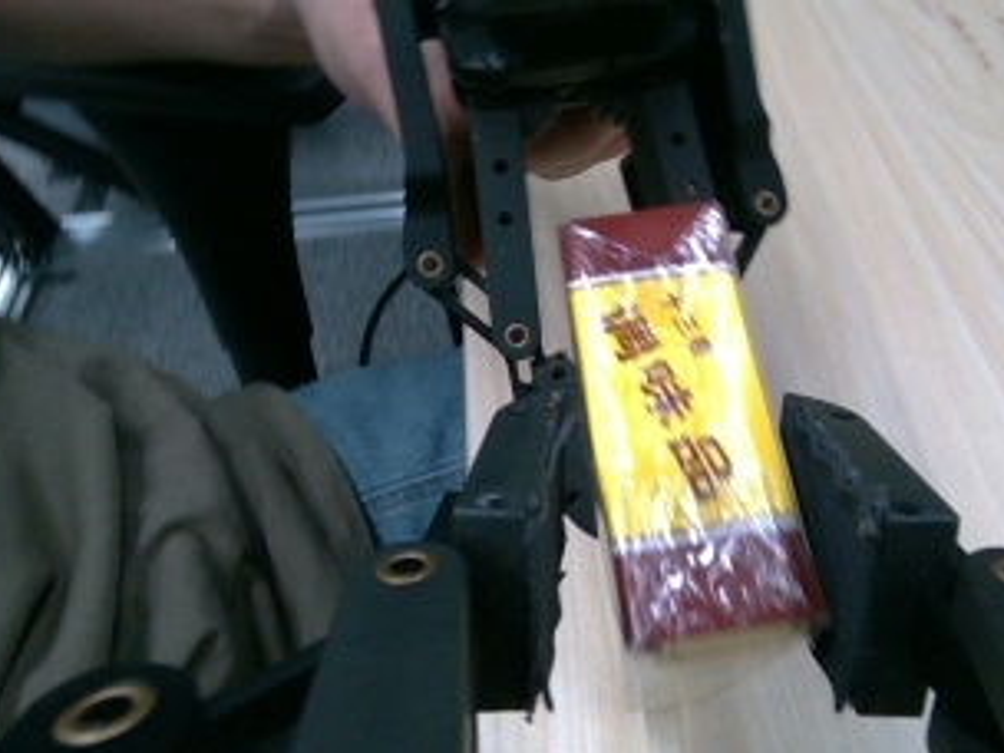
Operator: For a two-finger grasp, how wide is the box, in centimetres? Number only.
Robot: 2.2
Operator: What is the depth value of the olive garment, in centimetres? Number only.
Robot: 24.8
Operator: What does the box measure lengthwise, in centimetres? Number only.
Robot: 5.8
